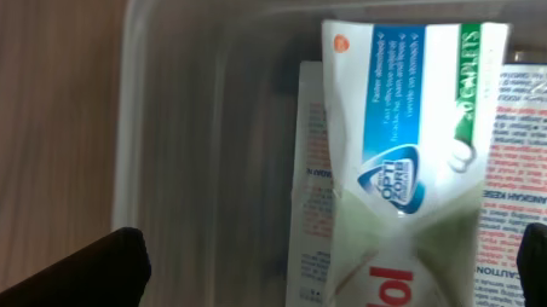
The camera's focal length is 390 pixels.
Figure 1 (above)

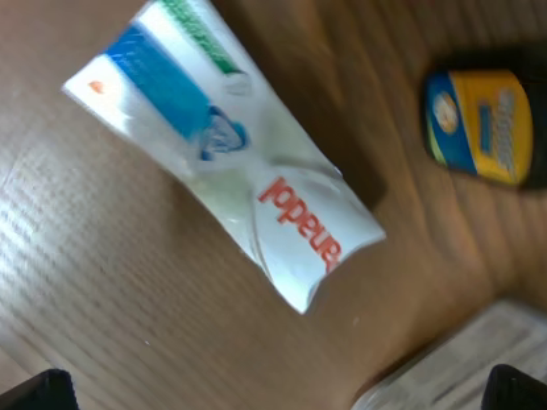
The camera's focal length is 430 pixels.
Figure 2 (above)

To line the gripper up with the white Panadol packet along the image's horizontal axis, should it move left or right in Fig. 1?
right
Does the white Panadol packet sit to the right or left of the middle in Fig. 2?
left
